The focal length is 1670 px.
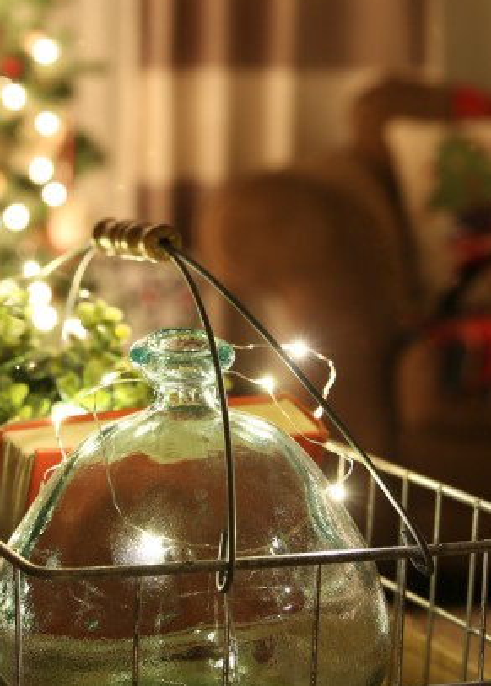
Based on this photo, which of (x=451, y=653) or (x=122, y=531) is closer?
(x=122, y=531)

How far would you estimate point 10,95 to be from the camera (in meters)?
3.26

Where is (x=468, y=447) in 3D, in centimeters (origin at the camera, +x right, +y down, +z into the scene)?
(36, 17, 274)

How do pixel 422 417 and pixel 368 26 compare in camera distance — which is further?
pixel 368 26

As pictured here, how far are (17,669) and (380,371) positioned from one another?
6.87 ft

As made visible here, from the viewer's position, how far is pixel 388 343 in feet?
9.43

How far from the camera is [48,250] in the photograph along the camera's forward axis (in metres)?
3.32

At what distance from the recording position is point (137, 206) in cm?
381

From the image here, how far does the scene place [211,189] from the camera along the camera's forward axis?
378 cm

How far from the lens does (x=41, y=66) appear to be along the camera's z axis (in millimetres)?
3301

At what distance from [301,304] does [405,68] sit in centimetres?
120

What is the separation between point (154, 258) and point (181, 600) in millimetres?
173

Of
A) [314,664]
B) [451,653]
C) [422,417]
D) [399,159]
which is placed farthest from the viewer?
[399,159]

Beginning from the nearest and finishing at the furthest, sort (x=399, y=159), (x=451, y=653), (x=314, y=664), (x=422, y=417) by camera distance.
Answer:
(x=314, y=664) < (x=451, y=653) < (x=422, y=417) < (x=399, y=159)

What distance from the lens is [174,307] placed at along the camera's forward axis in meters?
3.64

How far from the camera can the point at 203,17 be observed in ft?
12.3

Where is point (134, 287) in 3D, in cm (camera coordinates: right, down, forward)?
(-25, -12, 367)

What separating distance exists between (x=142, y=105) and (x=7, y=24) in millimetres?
585

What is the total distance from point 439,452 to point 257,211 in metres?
0.54

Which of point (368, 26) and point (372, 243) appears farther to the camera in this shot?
point (368, 26)

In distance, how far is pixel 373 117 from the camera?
3481 mm

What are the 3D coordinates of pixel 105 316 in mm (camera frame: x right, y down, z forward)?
(-102, -20, 1216)

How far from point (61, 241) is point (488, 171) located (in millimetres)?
910
